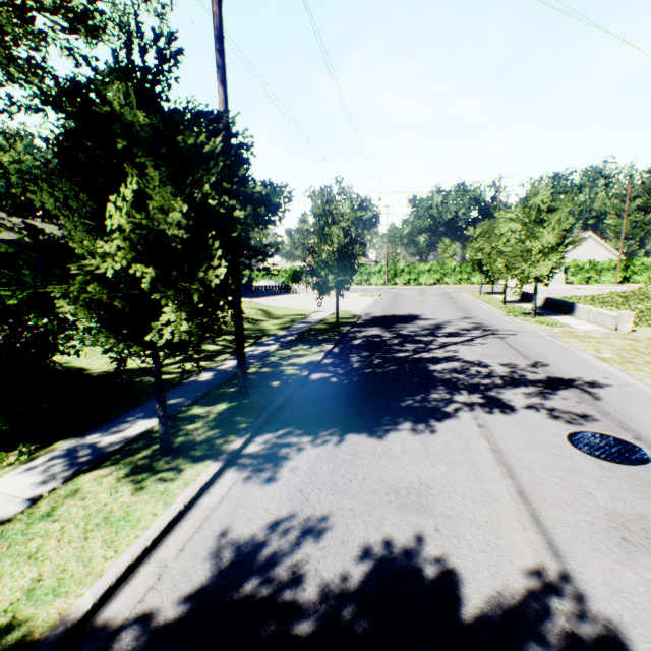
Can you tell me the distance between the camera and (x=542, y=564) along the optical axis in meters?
3.58

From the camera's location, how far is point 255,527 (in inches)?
165

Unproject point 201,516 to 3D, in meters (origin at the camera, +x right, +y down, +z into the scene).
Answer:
(-1.67, 2.58, 4.40)

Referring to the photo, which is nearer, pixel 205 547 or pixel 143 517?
pixel 205 547

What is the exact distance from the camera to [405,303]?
90.9 feet

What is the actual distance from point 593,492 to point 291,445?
4710mm

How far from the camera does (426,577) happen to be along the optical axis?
11.3ft

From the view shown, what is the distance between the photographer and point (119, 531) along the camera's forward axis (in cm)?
402

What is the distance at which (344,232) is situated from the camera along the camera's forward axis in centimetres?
1550

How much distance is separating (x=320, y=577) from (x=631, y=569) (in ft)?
10.9

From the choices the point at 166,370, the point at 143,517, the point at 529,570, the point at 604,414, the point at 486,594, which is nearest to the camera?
the point at 486,594

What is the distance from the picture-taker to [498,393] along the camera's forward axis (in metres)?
8.27

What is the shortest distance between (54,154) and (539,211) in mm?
20401

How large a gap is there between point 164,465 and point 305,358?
6.48 meters

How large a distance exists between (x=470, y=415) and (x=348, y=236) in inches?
419

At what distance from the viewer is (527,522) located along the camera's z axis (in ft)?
13.6

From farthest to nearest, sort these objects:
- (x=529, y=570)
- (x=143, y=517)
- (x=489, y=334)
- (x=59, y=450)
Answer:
(x=489, y=334), (x=59, y=450), (x=143, y=517), (x=529, y=570)

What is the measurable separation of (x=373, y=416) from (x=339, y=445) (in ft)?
4.54

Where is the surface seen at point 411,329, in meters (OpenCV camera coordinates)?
(4.43, 0.18, 16.77)

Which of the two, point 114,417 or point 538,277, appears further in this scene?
point 538,277

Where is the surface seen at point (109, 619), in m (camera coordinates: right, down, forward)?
(-2.07, 2.82, 3.12)

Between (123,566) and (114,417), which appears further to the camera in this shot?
(114,417)

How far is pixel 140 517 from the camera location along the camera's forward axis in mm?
4250
